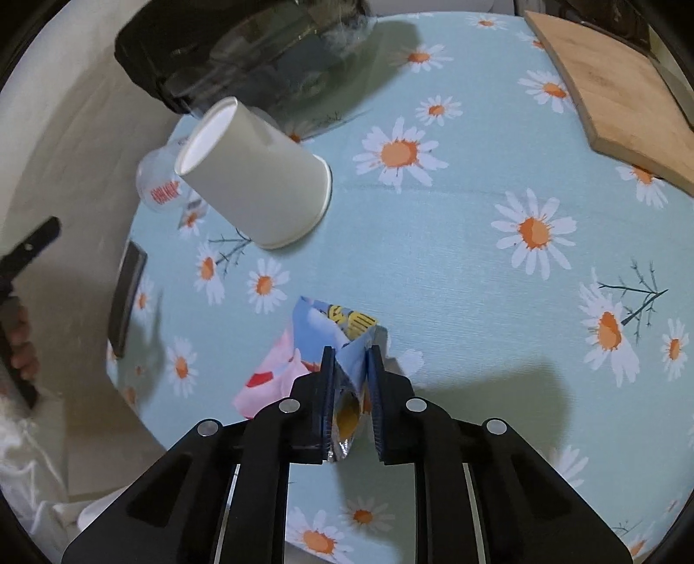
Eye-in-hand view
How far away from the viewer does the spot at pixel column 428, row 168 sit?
~15.5 cm.
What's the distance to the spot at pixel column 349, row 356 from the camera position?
~11.7 cm.
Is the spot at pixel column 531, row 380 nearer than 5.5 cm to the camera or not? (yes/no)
No.
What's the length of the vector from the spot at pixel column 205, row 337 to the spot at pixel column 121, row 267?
~30.2 cm.
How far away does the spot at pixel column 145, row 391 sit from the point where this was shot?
~23.9 cm.
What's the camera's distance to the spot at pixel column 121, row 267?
~33.3 cm.
